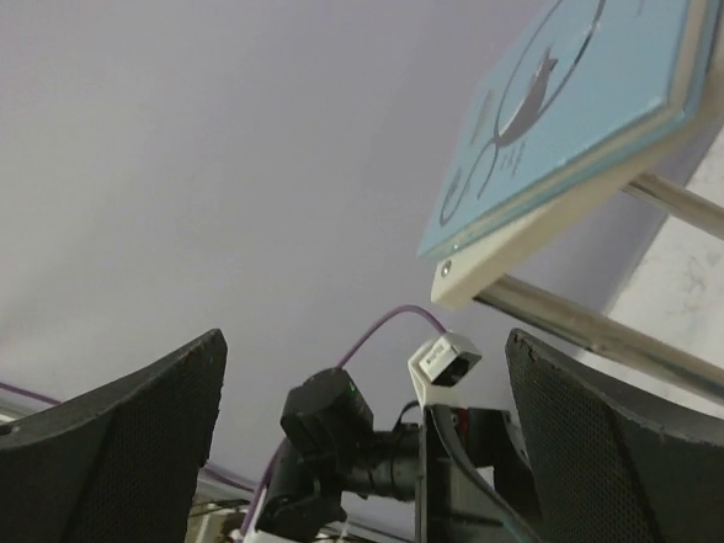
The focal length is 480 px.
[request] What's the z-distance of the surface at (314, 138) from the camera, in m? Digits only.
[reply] 0.677
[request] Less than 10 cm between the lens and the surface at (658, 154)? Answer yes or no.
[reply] No.
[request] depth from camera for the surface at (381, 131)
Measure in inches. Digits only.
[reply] 26.6
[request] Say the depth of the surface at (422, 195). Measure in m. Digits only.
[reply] 0.704
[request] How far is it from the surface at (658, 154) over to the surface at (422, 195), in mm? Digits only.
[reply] 545
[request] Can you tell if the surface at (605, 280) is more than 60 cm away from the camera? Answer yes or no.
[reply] Yes.
